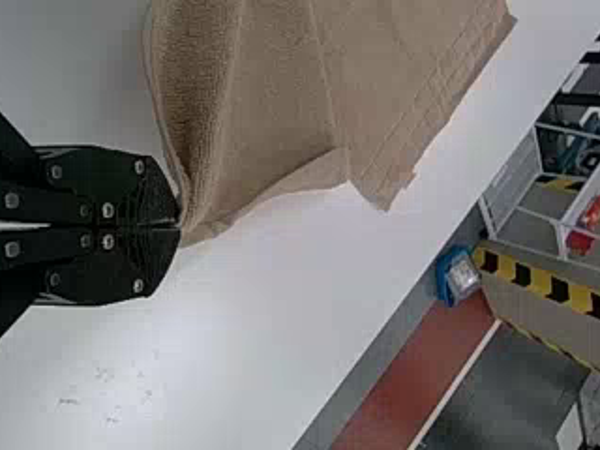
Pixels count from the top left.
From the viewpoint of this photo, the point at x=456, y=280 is 2112 millimetres away.
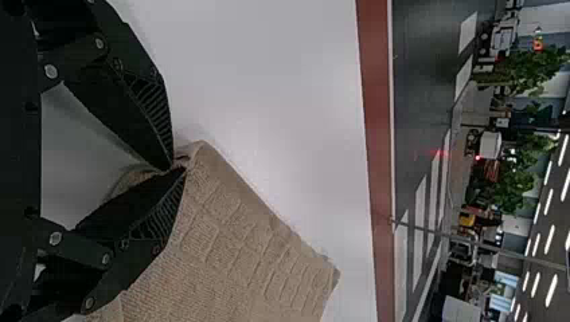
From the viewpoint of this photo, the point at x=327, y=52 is 308 millimetres away.
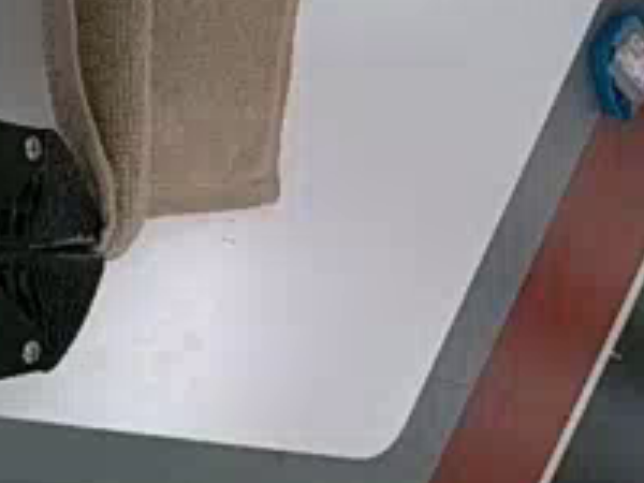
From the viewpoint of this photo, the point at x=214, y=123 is 386 millimetres away.
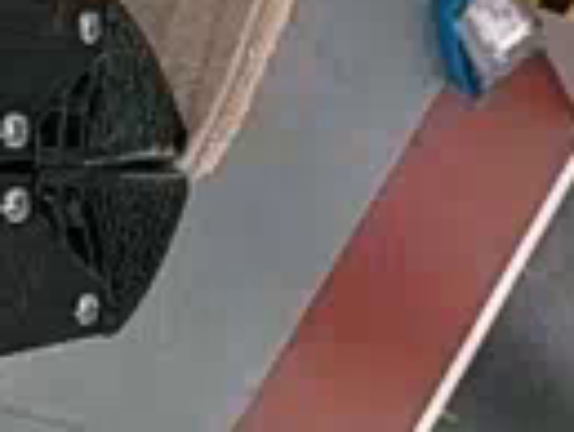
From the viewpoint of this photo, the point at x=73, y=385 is 1803 millimetres away.
